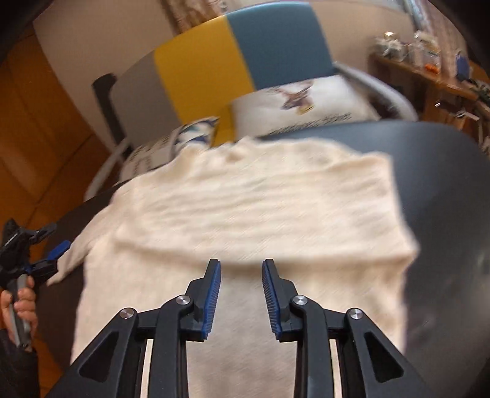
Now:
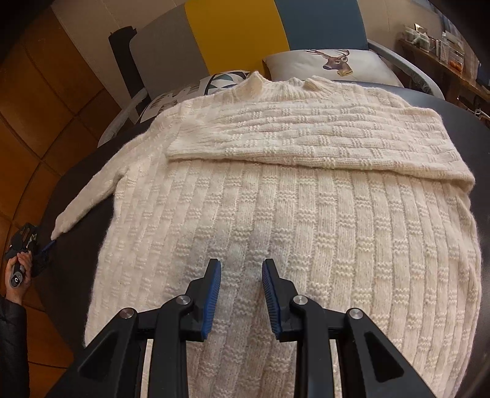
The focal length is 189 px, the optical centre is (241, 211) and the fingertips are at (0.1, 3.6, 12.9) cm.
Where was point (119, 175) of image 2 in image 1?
[89, 247]
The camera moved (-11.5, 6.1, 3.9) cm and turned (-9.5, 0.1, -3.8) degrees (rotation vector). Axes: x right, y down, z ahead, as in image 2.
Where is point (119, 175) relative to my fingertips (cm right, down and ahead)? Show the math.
Match in image 1: (89, 247)
Lens distortion: too large to triangulate
Depth: about 24.5 cm
Right of the camera: about -19.0 cm
Down from the camera: about -5.6 cm
Offset = (right, down, depth) - fingertips = (-19.0, -5.6, 24.5) - (0.1, 3.6, 12.9) = (-19.1, -9.2, 11.6) cm
Would closing now pinch that exact spot? no
